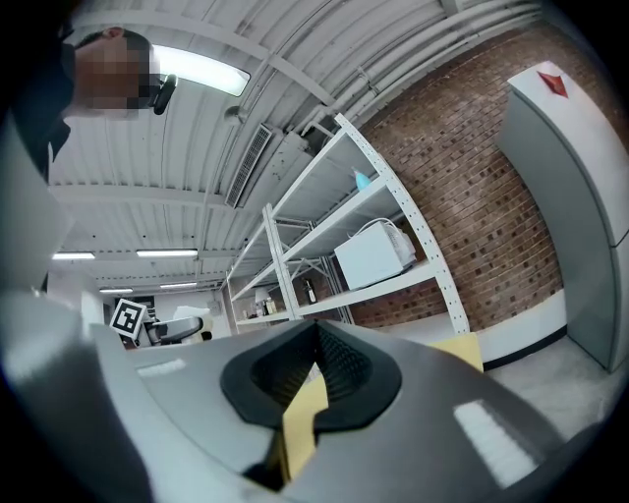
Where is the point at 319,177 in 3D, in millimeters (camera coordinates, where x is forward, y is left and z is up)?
(1013, 8, 500)

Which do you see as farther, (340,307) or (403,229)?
(340,307)

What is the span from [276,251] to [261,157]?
1081mm

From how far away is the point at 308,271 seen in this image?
1842 millimetres

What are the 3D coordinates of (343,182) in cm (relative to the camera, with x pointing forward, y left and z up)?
(115.6, -18.6, 52.9)

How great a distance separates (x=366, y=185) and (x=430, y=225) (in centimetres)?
68.4

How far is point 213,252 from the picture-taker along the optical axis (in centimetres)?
311.8

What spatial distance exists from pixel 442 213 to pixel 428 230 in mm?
685

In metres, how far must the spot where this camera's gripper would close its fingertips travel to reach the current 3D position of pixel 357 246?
0.621

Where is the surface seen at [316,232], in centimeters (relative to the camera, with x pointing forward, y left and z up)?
(84.4, 2.3, 8.0)

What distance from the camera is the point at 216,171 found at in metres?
1.525

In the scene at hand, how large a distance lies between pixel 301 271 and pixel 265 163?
1363 mm

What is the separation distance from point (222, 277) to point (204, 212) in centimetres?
362.8

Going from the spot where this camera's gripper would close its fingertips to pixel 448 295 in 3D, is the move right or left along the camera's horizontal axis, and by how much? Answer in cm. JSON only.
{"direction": "right", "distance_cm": 45.9}

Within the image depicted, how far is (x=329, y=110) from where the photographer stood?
105.7cm

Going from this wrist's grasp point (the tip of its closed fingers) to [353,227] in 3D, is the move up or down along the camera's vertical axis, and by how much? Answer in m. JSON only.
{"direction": "up", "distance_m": 0.183}

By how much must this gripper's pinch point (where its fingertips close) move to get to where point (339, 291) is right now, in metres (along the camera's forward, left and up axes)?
(1.312, -0.191, -0.393)

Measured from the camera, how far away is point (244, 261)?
1920 mm

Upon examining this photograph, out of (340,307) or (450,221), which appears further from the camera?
(340,307)

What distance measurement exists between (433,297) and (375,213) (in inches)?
30.28

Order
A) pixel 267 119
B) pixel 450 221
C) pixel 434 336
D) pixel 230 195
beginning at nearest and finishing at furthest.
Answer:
1. pixel 434 336
2. pixel 450 221
3. pixel 267 119
4. pixel 230 195

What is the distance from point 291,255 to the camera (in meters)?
1.026

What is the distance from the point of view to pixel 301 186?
3.374 ft

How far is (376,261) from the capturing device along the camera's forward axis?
631mm

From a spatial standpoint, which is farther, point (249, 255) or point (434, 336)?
point (249, 255)

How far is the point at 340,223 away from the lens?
860 millimetres

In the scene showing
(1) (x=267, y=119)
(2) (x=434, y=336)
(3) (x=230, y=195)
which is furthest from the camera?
(3) (x=230, y=195)
